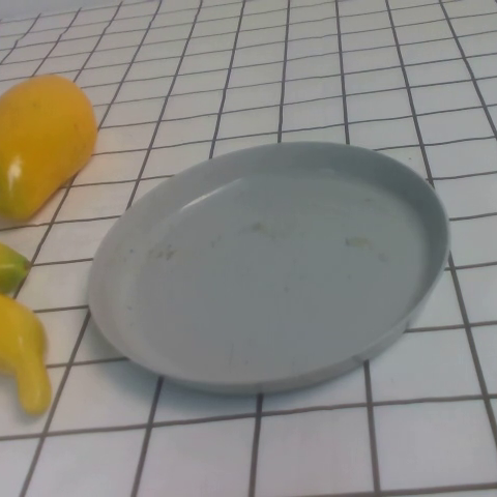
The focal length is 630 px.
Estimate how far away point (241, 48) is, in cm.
63.3
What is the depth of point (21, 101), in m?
0.445
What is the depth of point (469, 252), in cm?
36.1
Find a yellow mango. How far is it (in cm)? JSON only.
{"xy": [39, 144], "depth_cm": 43.0}
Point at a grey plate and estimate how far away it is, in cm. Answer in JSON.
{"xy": [271, 259], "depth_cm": 36.9}
